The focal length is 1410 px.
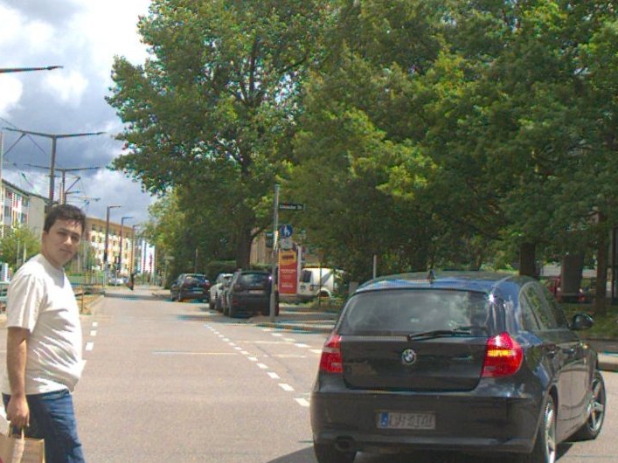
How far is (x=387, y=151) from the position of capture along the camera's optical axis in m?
43.6

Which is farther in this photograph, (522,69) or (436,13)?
(436,13)

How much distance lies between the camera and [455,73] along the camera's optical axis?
148ft

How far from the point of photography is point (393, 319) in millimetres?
10190

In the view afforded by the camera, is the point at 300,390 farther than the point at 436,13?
No

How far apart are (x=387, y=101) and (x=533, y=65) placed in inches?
400

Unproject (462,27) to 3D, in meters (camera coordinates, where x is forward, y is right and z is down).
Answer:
(47.34, 5.13, -6.49)

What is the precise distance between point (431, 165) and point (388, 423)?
34.0 metres

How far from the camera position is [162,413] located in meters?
13.9

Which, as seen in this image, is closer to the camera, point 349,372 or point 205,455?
point 349,372

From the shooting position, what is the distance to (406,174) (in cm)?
4323

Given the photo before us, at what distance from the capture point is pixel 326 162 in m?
50.0

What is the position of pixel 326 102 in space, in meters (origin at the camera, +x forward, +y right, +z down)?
(51.86, 0.62, -4.52)

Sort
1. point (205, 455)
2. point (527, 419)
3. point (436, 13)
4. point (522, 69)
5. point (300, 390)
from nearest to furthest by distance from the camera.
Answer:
point (527, 419)
point (205, 455)
point (300, 390)
point (522, 69)
point (436, 13)

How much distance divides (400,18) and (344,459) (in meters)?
39.6

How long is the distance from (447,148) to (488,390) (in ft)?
117

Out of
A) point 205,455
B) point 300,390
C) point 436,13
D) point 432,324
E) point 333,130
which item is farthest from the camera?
point 333,130

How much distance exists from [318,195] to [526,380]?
42.7m

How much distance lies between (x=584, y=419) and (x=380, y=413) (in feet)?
8.81

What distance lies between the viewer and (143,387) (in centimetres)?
1704

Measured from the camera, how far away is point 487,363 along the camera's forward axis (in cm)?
929

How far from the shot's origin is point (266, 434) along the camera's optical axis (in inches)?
494

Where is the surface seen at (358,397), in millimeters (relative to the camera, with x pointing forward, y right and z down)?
(9574, 335, 1074)
